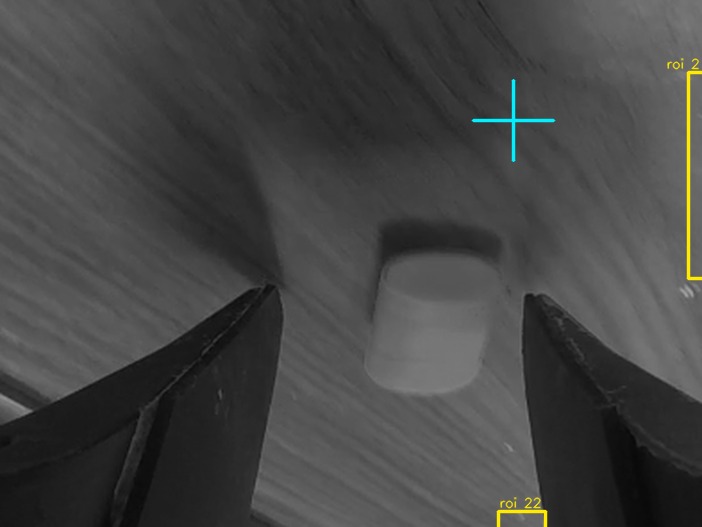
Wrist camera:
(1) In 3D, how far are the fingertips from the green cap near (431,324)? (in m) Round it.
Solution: 0.01 meters.
